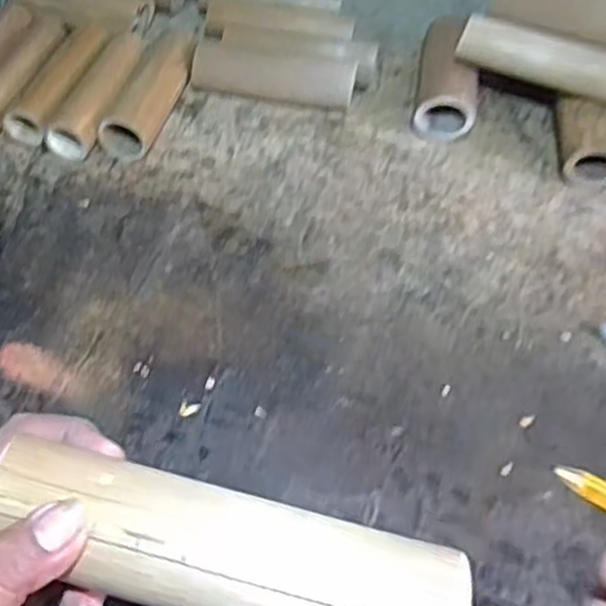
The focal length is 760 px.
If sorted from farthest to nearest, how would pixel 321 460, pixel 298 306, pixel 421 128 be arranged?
1. pixel 421 128
2. pixel 298 306
3. pixel 321 460

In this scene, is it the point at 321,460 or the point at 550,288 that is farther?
the point at 550,288

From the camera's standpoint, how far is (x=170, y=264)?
719mm

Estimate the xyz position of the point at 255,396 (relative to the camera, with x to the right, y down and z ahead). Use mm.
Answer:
(-44, 75, 647)

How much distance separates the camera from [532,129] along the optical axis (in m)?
0.898

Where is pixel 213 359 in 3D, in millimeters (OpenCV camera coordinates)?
(-81, 47, 662)

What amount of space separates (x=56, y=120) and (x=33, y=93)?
5.1 centimetres

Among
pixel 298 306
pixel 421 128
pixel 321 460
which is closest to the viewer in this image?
pixel 321 460

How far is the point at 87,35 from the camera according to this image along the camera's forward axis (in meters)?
0.864

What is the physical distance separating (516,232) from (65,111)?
0.474 metres

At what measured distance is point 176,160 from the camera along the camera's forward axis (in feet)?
2.647

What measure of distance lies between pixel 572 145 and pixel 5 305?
1.919 ft

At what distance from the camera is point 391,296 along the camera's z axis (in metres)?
0.725

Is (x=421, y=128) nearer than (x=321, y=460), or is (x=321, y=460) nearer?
(x=321, y=460)

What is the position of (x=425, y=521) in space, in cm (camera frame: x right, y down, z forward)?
(8.1, 15.6, 60.3)

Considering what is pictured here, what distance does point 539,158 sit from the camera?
0.870 metres

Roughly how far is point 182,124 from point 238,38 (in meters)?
0.149

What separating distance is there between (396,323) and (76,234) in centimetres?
31.5

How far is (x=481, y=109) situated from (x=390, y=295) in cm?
30.6

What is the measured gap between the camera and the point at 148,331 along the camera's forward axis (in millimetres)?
671

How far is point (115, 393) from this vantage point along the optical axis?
2.069 feet

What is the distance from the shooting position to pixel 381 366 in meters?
0.679

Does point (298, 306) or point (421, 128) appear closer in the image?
point (298, 306)
